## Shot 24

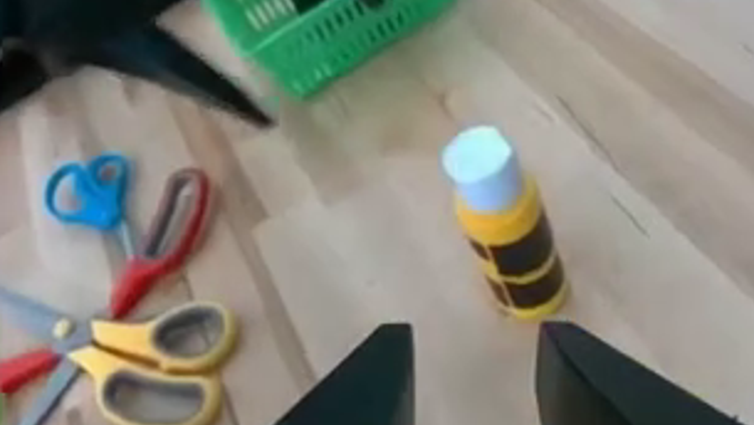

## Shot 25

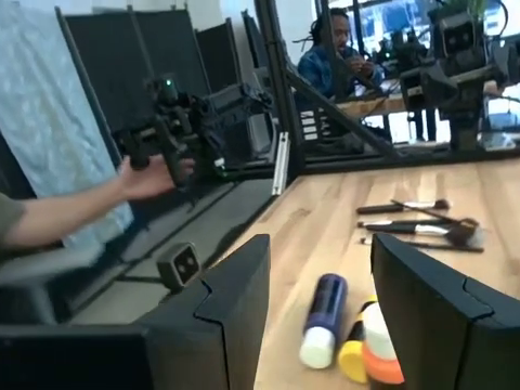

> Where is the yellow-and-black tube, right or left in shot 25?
right
